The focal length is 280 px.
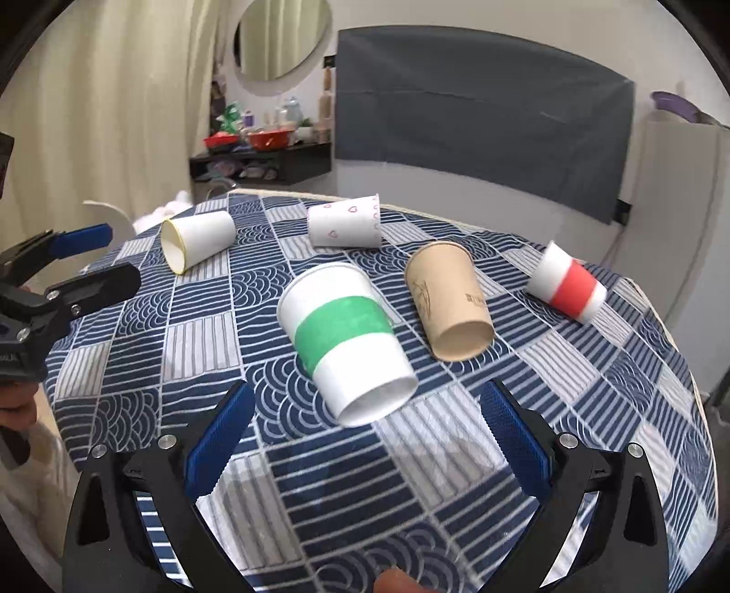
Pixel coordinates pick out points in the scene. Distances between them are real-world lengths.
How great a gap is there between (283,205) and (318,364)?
440mm

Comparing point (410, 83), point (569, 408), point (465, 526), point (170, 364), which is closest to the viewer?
point (465, 526)

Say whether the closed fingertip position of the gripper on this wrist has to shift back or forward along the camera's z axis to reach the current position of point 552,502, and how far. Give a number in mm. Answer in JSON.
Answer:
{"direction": "back", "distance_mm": 88}

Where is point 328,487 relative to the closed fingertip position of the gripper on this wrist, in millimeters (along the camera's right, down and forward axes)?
(-21, 68, 5)

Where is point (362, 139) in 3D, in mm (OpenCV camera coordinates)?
(-4, -654, 985)

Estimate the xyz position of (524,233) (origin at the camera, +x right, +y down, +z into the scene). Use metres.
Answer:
(0.602, -0.262, 0.910)

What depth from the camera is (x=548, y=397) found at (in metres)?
0.184

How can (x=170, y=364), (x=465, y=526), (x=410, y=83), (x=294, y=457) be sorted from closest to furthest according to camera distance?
(x=465, y=526) → (x=294, y=457) → (x=170, y=364) → (x=410, y=83)

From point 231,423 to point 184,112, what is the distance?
139.6cm

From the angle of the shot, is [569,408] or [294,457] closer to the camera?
[294,457]

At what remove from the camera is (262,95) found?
1006 mm

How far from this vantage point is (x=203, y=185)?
1078 millimetres

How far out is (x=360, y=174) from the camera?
3.530ft

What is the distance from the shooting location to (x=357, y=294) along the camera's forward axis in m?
0.176

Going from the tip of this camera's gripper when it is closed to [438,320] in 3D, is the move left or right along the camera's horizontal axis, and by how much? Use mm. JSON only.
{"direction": "right", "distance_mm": 53}

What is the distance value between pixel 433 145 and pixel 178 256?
91.7cm

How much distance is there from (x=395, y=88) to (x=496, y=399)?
110.6 centimetres

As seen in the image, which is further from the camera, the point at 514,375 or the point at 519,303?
the point at 519,303

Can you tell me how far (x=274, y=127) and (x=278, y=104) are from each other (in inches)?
4.61

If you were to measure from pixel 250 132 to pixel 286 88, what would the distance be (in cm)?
26.9

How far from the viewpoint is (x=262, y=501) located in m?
0.122

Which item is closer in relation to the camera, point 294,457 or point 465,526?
point 465,526

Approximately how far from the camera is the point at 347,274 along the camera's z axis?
0.611ft

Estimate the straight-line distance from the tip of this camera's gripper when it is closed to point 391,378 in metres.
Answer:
0.017

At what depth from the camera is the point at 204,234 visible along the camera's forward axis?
0.977ft

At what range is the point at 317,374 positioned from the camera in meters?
0.156

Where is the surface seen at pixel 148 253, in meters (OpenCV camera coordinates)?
(-0.347, -0.080, 0.349)
